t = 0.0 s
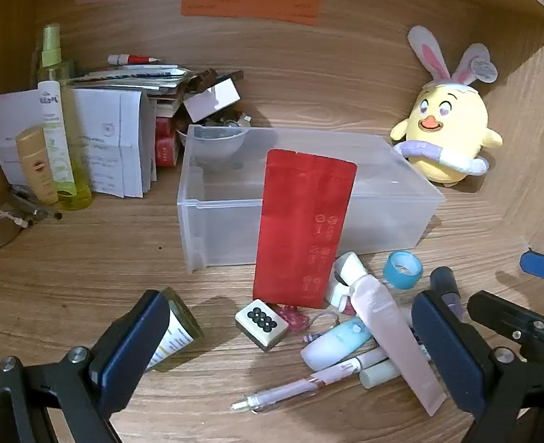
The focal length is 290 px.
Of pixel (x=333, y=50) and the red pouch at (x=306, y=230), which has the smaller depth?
red pouch at (x=306, y=230)
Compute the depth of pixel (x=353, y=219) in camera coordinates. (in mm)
258
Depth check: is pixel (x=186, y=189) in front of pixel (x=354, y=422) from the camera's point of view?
nope
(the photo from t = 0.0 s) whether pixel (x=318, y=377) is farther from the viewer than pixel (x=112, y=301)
nope
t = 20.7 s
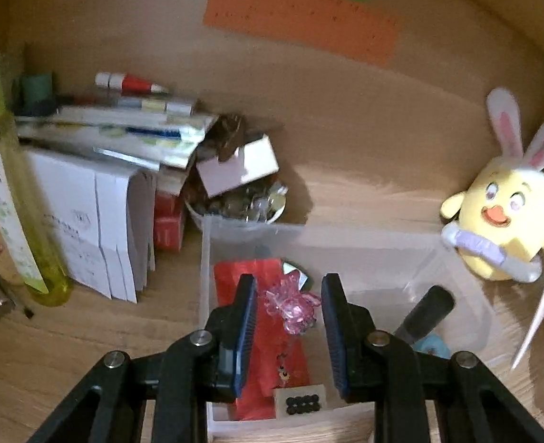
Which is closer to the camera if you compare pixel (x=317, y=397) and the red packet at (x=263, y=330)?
pixel (x=317, y=397)
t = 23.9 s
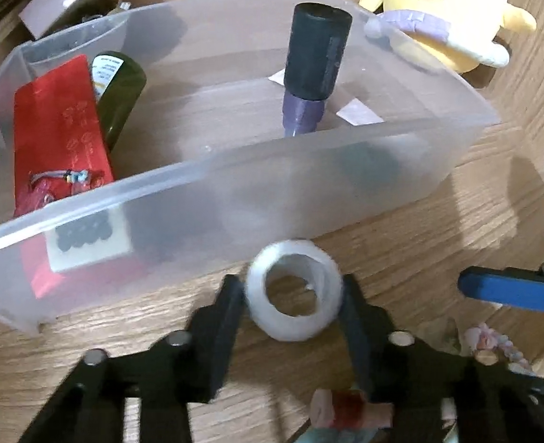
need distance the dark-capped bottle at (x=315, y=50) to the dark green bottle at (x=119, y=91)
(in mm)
110
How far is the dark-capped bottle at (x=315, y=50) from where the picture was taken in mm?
109
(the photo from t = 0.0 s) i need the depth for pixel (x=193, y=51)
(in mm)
377
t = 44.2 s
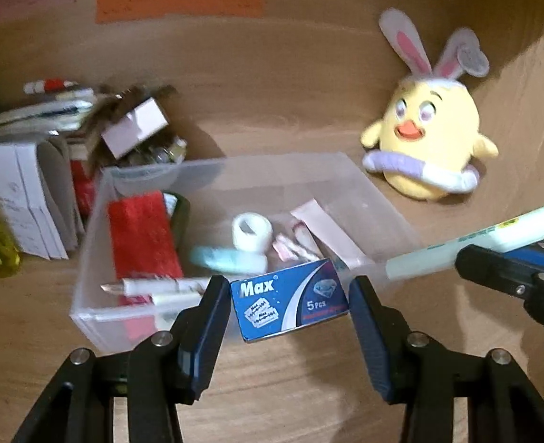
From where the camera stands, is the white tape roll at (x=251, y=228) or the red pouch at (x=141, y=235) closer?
red pouch
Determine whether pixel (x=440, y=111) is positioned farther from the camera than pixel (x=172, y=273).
yep
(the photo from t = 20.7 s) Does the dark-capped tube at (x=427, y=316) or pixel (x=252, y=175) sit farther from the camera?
pixel (x=252, y=175)
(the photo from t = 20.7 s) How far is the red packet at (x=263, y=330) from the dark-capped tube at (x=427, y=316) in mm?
126
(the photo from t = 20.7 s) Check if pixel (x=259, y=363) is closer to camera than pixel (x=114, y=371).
nope
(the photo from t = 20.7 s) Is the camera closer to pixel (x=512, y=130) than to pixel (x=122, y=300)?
nope
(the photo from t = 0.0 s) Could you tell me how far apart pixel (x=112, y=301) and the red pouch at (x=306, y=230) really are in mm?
175
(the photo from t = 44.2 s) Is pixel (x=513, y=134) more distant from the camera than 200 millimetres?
yep
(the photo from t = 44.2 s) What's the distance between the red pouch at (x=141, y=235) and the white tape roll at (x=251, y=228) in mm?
111
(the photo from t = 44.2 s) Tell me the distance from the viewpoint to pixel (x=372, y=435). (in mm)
162
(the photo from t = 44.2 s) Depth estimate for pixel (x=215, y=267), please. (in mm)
260
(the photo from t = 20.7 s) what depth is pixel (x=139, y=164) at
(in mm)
178
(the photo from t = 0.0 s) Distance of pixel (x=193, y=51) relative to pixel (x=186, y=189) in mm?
283
